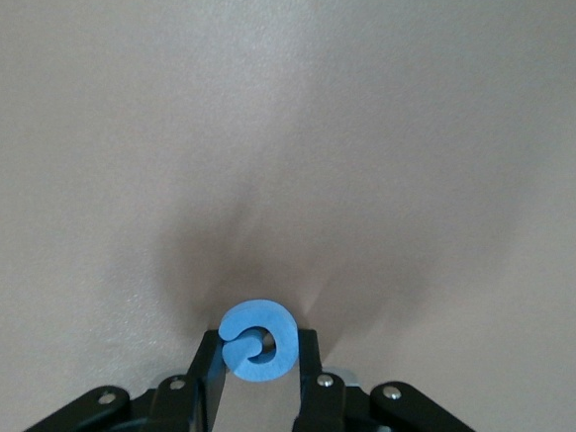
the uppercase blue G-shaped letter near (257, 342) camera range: 14.9 cm.
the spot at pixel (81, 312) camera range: 15.5 cm.
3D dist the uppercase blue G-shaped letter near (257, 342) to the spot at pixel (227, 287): 2.5 cm.
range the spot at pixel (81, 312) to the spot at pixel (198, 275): 5.1 cm.
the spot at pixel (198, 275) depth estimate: 15.5 cm.
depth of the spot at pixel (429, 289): 15.9 cm.
